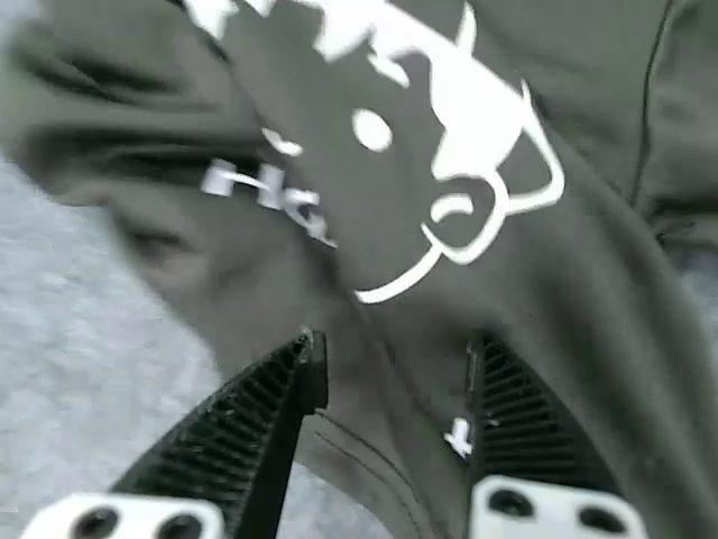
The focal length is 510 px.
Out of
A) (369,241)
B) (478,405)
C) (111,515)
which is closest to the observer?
(111,515)

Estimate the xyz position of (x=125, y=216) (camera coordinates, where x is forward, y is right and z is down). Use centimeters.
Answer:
(14.8, -6.3, -1.4)

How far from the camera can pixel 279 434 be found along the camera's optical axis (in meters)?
0.10

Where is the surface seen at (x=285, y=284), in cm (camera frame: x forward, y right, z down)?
(14.6, -1.7, 0.6)

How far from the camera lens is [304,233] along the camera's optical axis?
5.80 inches

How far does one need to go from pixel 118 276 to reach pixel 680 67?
0.17 m

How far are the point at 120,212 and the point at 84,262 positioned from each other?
0.02 metres

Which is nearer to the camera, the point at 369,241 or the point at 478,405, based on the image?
the point at 478,405

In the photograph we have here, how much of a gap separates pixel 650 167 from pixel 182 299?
136mm

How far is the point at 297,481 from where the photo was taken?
0.497 ft

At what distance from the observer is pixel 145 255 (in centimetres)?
14.9

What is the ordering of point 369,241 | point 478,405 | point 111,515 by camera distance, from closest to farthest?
point 111,515, point 478,405, point 369,241

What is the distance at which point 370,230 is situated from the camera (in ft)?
0.46

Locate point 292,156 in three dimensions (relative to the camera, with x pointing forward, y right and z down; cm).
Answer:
(14.1, -1.5, -2.9)

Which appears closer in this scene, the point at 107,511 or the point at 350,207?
the point at 107,511

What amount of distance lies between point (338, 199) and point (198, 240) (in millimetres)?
41

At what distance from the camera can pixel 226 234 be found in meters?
0.14

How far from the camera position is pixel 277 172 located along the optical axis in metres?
0.15

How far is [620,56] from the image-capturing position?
0.14 meters

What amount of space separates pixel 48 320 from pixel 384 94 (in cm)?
12.3

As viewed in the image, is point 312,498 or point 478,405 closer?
point 478,405

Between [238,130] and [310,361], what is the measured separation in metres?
0.07

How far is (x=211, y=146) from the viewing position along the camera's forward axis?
0.480 ft
